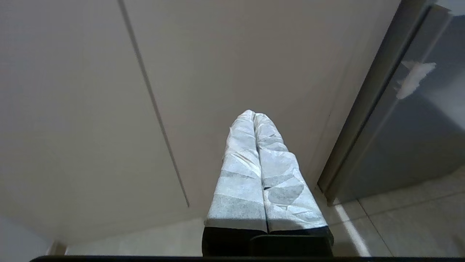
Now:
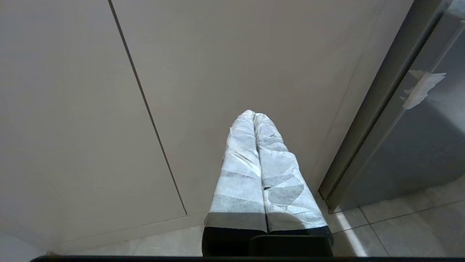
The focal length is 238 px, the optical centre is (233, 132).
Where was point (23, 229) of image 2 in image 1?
[31, 219]
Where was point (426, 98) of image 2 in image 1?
[419, 89]
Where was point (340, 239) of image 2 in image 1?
[338, 230]
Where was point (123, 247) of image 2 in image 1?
[127, 240]
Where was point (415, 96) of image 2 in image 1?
[407, 86]
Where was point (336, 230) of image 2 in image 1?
[335, 221]
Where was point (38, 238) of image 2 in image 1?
[45, 229]
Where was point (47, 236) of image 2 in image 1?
[54, 227]
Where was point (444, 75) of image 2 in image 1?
[434, 65]
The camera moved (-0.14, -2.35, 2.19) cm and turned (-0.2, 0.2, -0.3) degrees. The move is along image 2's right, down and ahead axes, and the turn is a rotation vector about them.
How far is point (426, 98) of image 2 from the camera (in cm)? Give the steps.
Match in image 1: (419, 89)
Lens distortion: small
With the camera's turn undone = (419, 89) rotated by (0.2, -0.2, 0.3) degrees = (418, 89)
Shift in y = 89 - 98 = -9 px, too small to triangulate
Estimated depth: about 47.8 cm
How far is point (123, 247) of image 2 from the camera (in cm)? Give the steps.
Match in image 1: (127, 240)
Lens distortion: small
With the camera's turn undone = (127, 240) rotated by (0.2, -0.2, 0.3) degrees = (126, 239)
Shift in y = 239 - 247 = -8 px, too small to triangulate
Estimated depth: about 83.7 cm
